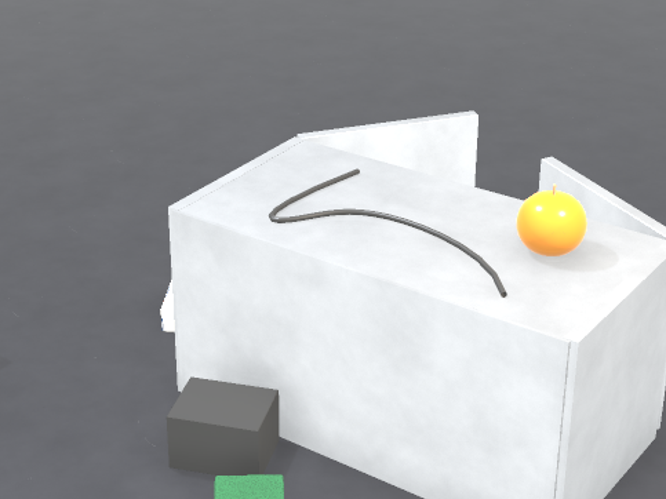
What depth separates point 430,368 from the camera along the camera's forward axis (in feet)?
4.22

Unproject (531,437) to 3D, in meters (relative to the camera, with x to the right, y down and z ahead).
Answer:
(0.175, 0.167, 1.251)

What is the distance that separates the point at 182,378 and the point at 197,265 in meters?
0.15

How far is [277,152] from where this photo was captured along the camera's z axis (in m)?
1.53

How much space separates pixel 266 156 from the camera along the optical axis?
1.52 metres

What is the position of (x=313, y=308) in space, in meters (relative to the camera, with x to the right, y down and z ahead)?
(-0.019, 0.056, 1.343)

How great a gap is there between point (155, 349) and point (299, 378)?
0.860 ft

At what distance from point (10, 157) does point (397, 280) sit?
0.97 meters

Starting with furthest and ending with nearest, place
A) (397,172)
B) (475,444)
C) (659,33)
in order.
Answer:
1. (659,33)
2. (397,172)
3. (475,444)

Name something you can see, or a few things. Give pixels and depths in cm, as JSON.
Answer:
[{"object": "box", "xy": [222, 428], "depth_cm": 135.3}]

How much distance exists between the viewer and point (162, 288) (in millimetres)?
1716

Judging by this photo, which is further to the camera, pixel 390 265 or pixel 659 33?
pixel 659 33

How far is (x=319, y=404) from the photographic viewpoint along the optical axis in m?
1.39

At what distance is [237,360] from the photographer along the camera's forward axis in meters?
1.44

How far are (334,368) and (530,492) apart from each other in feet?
0.72

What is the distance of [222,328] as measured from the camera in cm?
143.0

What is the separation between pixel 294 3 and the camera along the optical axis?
2.73 meters

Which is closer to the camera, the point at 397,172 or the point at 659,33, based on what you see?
the point at 397,172
